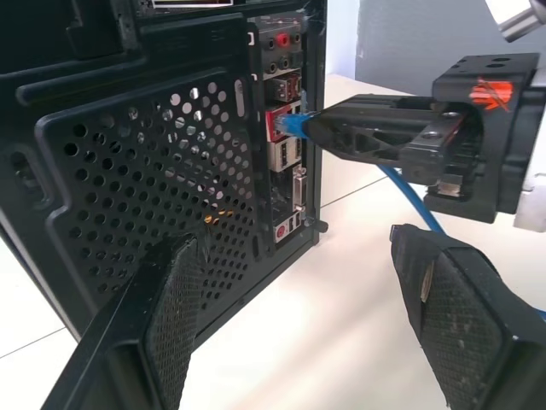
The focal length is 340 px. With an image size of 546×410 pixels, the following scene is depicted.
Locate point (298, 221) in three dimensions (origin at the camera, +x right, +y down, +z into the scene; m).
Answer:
(0.020, 0.011, 0.270)

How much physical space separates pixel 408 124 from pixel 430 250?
0.244ft

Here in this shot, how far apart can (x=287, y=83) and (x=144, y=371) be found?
0.176 metres

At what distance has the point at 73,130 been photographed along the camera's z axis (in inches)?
4.72

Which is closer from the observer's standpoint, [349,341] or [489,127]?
[489,127]

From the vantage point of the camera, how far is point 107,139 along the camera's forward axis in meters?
0.130

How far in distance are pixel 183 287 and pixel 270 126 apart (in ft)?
0.463

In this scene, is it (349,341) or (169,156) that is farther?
(349,341)

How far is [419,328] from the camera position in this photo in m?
0.084

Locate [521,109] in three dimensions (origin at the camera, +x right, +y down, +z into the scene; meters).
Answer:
(0.083, -0.033, 0.110)

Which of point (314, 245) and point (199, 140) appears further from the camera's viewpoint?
point (314, 245)

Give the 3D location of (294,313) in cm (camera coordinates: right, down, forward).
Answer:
(1.6, 7.7, 24.6)

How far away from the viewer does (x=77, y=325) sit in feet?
0.490

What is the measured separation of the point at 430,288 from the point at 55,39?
13.2 centimetres

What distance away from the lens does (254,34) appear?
0.546ft

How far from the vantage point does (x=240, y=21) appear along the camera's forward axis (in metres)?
0.157

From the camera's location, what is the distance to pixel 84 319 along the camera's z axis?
0.151 m

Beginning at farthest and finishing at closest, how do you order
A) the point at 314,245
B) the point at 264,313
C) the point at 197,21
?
the point at 314,245 → the point at 264,313 → the point at 197,21

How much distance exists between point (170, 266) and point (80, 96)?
0.082 metres

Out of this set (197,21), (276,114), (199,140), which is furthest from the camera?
(276,114)

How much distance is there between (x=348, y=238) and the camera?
311 millimetres

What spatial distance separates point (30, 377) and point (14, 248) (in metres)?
0.139

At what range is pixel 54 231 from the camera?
12.7 centimetres
